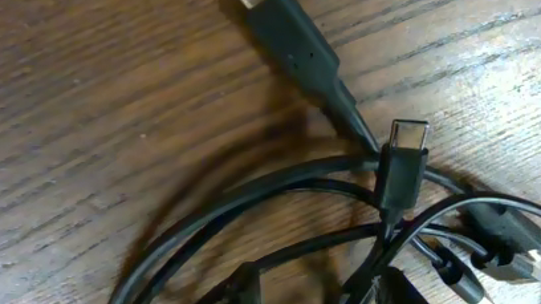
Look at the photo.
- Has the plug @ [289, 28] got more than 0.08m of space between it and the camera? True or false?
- true
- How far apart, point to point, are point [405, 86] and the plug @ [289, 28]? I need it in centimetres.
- around 4cm
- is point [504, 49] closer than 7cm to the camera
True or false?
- false
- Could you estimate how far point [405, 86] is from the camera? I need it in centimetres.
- around 12cm
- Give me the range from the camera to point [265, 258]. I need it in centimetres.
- around 13cm
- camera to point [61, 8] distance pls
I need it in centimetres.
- around 9cm
